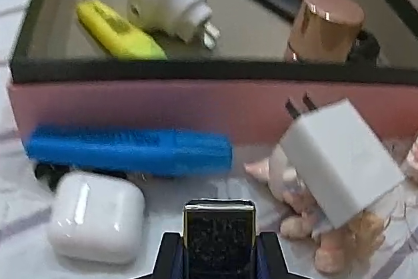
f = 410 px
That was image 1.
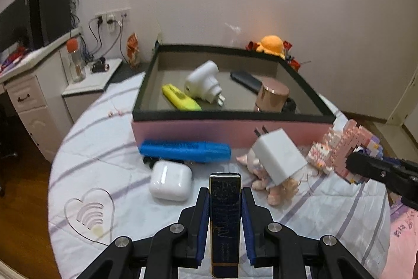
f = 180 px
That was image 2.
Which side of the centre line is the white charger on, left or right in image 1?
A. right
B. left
A.
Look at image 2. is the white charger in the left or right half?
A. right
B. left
A.
